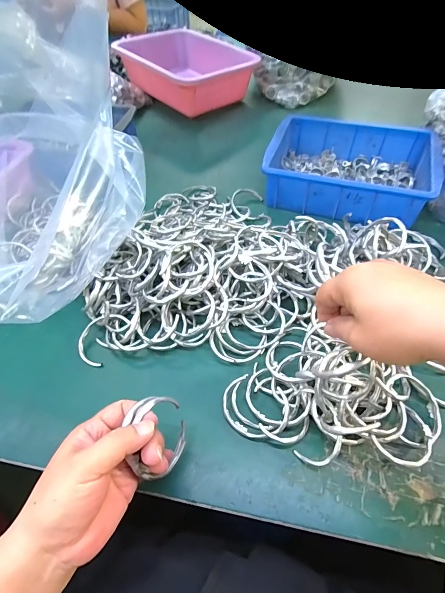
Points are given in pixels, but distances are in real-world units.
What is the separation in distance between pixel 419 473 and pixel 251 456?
151 millimetres

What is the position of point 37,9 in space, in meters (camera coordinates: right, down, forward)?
(-0.578, -0.899, 1.020)

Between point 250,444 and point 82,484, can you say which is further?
point 250,444

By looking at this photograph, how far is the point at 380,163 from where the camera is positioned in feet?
1.764

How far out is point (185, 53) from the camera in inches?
32.42

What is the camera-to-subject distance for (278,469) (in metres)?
0.304

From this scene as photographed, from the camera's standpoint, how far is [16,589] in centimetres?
19.9

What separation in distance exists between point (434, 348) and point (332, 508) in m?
0.184

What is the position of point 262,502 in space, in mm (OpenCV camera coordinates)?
(35, 183, 288)

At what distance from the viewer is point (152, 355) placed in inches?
15.09

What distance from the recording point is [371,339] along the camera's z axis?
20.9cm

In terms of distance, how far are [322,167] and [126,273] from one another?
1.232 feet

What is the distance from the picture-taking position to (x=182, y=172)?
614 mm

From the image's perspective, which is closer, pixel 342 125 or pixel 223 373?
pixel 223 373

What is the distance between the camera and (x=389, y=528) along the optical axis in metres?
0.273

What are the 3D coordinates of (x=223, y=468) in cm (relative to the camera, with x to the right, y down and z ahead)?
(0.1, 16.3, 30.8)

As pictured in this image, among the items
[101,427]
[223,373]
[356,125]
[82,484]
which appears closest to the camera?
[82,484]

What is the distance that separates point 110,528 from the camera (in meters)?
0.239

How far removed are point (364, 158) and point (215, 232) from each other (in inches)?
13.02

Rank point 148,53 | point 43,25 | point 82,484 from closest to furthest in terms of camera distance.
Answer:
point 82,484 → point 148,53 → point 43,25

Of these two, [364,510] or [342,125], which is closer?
[364,510]

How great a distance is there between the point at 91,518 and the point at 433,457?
0.296 meters

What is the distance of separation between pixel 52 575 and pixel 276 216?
18.98 inches
